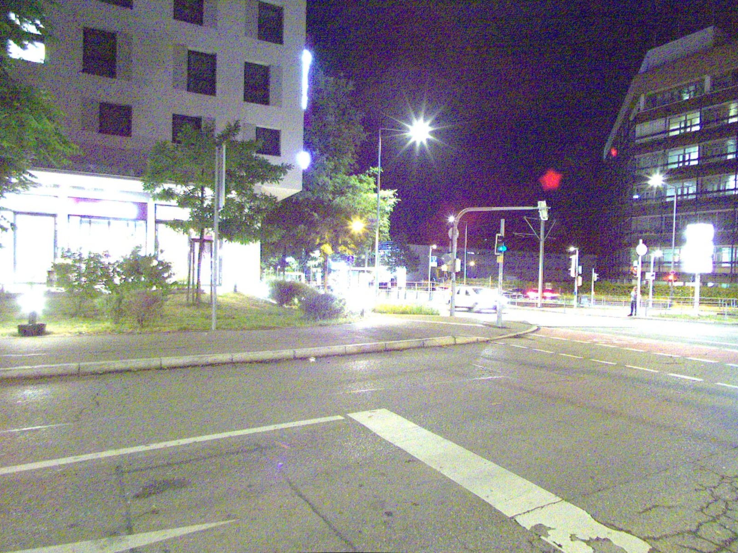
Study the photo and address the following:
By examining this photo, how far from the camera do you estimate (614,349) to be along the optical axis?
33.1 feet

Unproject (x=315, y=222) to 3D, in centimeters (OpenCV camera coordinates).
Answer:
(-364, -347, 3051)

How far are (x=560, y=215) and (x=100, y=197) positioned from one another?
34297 mm

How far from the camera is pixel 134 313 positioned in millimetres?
9150

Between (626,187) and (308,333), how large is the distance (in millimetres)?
65573

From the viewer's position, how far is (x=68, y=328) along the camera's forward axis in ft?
27.4

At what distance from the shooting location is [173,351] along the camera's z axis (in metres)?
7.07

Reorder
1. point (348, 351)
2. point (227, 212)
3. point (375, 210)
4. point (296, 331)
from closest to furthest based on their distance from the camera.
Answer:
point (348, 351)
point (296, 331)
point (227, 212)
point (375, 210)

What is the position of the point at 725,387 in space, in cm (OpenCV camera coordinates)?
(514, 154, 673)

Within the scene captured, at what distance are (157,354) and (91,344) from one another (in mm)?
1253

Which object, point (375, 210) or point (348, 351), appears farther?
point (375, 210)

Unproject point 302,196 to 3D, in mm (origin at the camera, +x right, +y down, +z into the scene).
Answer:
(-4505, -5203, 30503)

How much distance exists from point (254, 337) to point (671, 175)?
6285cm

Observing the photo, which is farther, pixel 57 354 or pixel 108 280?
pixel 108 280

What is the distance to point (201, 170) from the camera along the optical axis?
49.5 ft

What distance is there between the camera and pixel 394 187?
3308 cm

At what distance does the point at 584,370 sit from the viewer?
24.7 feet

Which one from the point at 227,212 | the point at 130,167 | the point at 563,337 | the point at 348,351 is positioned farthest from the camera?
the point at 130,167

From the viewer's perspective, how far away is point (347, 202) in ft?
96.1

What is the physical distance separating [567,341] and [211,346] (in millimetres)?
8378

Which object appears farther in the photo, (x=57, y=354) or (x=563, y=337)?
(x=563, y=337)

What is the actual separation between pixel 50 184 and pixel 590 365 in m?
19.6

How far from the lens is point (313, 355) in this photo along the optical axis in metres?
7.90
